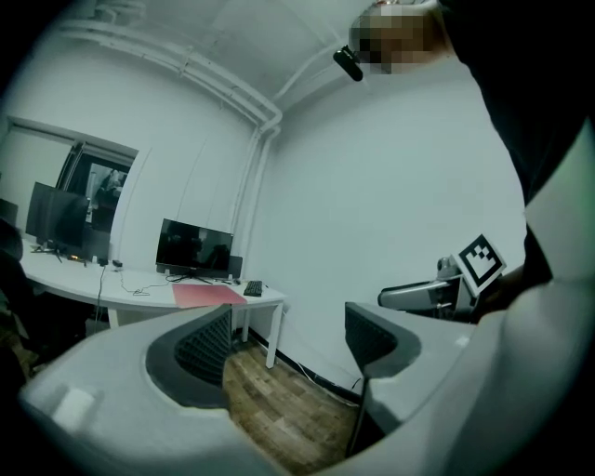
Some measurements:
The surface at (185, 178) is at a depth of 1134 millimeters.
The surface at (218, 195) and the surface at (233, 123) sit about 1029 millimeters from each other.
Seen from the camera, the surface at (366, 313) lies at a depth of 66 millimeters.
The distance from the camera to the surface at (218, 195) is 1403 millimeters.
